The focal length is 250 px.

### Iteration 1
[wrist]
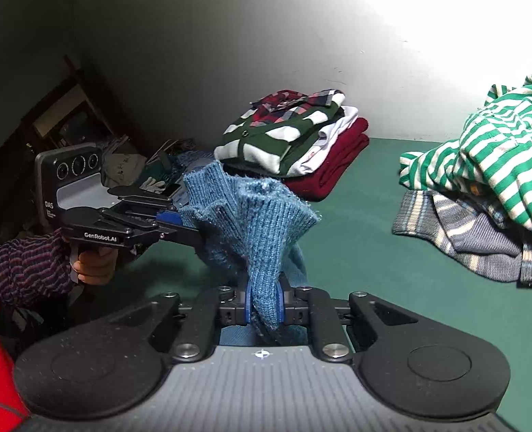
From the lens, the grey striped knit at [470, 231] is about 20.9 cm away.

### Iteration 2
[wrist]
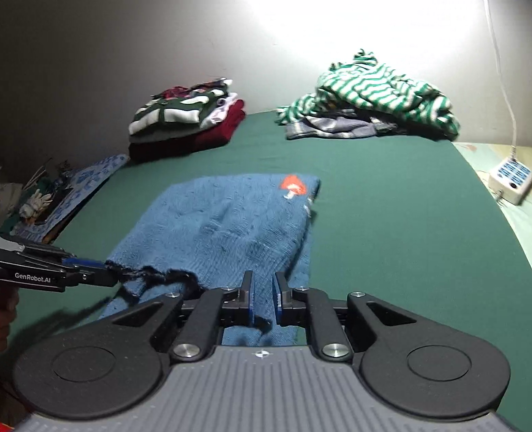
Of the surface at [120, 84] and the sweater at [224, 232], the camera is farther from the surface at [120, 84].
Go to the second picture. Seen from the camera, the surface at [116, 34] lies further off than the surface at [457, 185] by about 26.6 cm.
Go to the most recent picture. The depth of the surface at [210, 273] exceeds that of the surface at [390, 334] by 14.5 cm.
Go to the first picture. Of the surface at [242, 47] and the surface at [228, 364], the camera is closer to the surface at [228, 364].
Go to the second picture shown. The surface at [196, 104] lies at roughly 49.2 cm from the camera.
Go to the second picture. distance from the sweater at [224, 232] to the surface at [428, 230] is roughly 21.8 cm
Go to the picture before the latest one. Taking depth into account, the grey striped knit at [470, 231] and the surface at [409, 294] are 9.7 cm apart.
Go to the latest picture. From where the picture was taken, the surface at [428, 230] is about 23.8 cm away.
